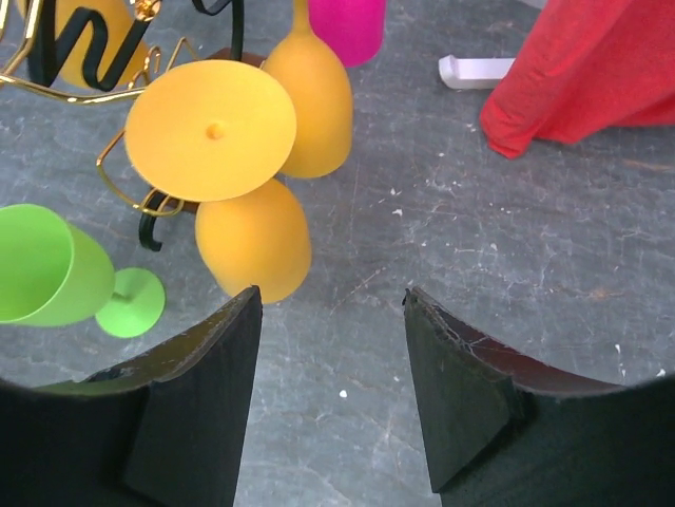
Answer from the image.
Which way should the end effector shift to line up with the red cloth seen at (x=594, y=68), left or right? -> Right
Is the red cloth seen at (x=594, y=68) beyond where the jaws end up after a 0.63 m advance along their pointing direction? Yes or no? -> No
